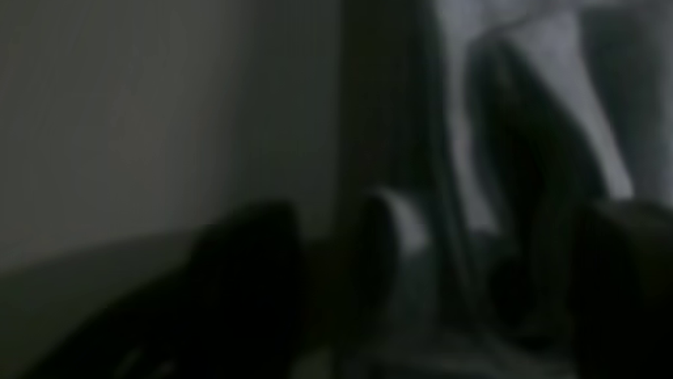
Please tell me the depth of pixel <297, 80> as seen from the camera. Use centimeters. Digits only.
12.9
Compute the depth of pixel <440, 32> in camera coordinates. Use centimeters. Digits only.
12.2
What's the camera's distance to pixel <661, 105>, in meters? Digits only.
0.126
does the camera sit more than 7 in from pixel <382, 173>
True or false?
false
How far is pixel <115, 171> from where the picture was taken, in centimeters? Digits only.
12.1
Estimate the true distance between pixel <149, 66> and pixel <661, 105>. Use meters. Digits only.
0.089
